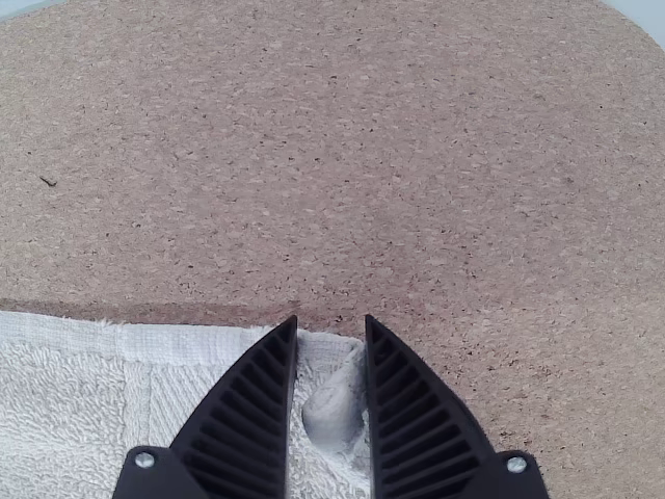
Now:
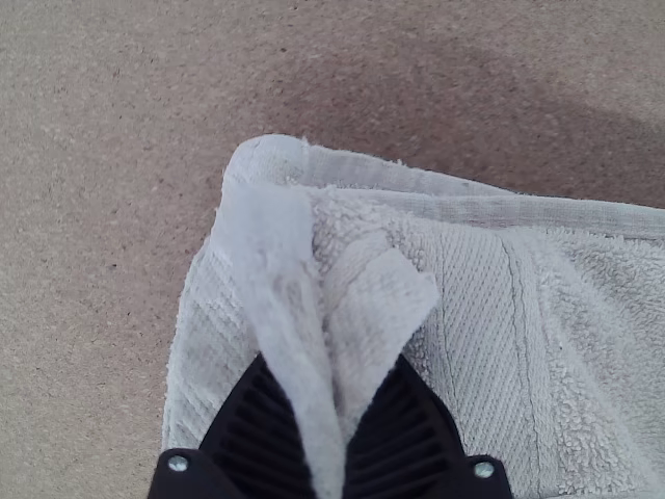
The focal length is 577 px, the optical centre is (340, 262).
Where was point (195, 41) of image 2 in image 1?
out of view
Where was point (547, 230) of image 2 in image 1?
out of view
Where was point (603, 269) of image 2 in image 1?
out of view
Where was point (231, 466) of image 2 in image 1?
on the gripper
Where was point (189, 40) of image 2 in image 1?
out of view
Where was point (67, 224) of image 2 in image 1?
out of view
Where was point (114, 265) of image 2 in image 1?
out of view
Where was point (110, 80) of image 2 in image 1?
out of view
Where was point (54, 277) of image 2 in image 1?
out of view
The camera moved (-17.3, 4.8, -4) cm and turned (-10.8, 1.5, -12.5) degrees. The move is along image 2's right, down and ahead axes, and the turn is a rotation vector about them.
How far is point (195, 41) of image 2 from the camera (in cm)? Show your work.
Same point in image 1: out of view, so can't triangulate
Depth ~ 16.2 cm
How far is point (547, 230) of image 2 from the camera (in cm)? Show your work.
Same point in image 1: out of view, so can't triangulate
Depth ~ 16.8 cm
